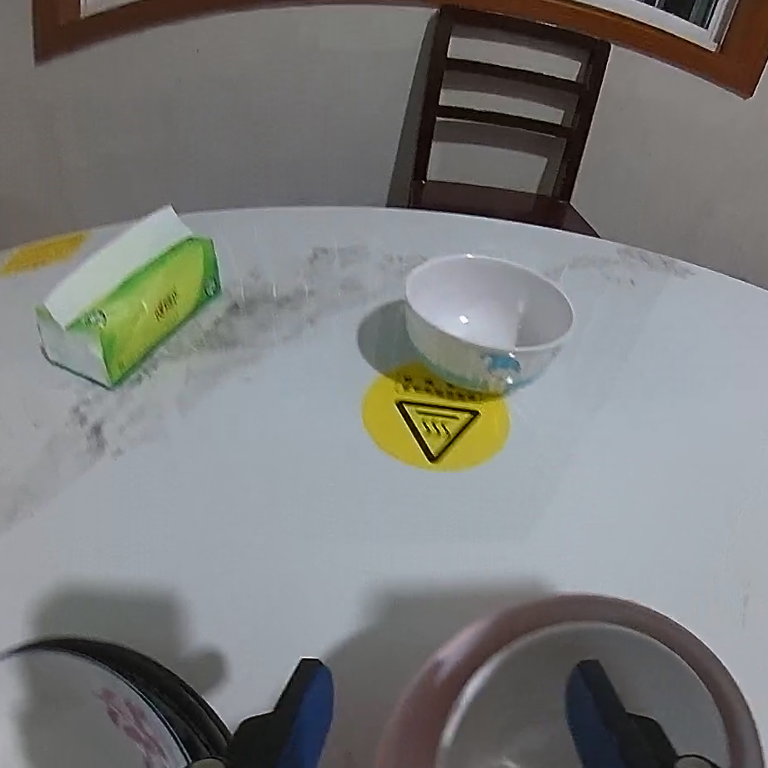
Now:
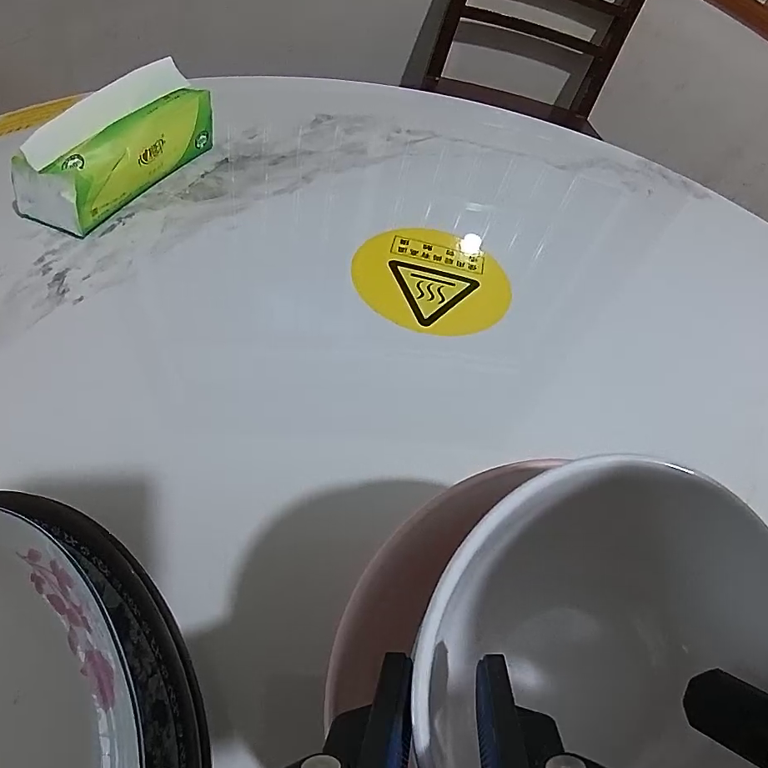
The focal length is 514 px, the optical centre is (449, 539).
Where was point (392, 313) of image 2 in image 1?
[402, 453]
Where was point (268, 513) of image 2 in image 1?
[311, 648]
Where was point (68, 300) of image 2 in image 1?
[107, 453]
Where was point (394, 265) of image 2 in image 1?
[401, 404]
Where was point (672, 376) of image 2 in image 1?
[667, 472]
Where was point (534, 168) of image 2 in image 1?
[520, 280]
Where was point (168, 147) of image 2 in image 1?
[181, 298]
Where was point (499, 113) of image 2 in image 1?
[483, 224]
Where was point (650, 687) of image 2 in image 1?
out of view
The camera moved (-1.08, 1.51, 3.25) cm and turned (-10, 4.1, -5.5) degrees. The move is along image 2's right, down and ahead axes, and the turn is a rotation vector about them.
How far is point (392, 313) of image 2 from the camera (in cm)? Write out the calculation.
Same point in image 1: (402, 453)
Lens distortion: too large to triangulate
Depth by eye: about 26.3 cm
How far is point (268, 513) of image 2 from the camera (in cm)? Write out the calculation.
Same point in image 1: (311, 648)
Lens distortion: too large to triangulate
Depth by eye: about 21.1 cm
